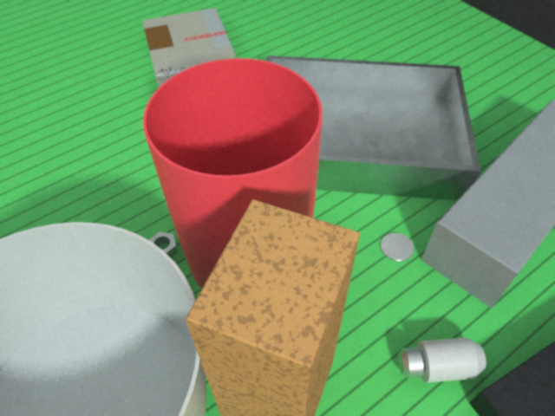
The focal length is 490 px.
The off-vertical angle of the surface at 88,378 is 90 deg.
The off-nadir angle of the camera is 38 deg.
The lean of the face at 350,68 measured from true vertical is 1 deg.
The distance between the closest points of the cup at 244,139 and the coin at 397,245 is 5.7 cm.
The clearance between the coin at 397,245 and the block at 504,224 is 0.8 cm.
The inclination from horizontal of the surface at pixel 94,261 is 84 deg.
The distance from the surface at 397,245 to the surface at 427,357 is 9.9 cm.
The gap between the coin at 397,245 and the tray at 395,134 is 4.0 cm.
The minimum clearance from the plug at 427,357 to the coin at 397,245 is 7.0 cm.
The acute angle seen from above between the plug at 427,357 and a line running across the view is 4 deg.
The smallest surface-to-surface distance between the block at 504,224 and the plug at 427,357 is 3.8 cm.
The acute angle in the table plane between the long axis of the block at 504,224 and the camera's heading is 45 deg.
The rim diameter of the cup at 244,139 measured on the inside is 9.4 cm.
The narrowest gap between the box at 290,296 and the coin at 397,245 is 9.5 cm.
